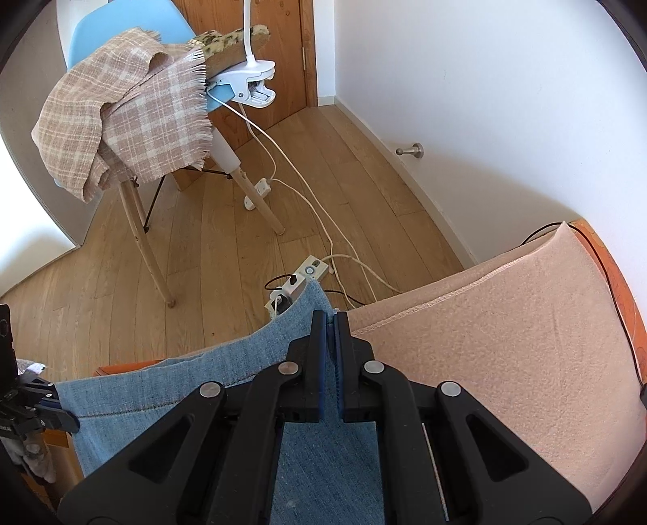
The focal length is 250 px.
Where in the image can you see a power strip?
[299,282]

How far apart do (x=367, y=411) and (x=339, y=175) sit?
851mm

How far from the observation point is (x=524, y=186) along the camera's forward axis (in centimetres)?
31.6

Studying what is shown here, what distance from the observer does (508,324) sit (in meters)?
0.146

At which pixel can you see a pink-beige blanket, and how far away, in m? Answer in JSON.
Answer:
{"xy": [505, 343], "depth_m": 0.139}

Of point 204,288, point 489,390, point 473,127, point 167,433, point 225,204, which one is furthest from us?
point 225,204

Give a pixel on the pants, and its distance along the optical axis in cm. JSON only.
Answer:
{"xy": [161, 387], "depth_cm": 13.0}

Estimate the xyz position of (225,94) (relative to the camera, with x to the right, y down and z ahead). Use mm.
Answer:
(-144, -239, 285)

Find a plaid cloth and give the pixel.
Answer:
(121,120)

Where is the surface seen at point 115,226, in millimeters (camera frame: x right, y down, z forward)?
(-838, -126, 732)

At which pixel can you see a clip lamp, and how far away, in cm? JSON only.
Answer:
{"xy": [246, 84], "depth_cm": 27.8}

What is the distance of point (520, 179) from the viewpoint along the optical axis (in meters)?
0.318

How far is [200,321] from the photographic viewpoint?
534 millimetres

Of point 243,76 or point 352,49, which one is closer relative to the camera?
point 243,76

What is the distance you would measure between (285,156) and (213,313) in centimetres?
61.8

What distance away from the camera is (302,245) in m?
0.663

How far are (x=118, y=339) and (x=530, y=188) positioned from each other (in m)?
1.016

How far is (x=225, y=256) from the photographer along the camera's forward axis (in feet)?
2.103

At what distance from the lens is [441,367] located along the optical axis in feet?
0.445

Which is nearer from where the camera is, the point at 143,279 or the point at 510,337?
the point at 510,337

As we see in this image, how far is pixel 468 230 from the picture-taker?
1.724 ft

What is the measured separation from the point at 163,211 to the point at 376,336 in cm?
88.4
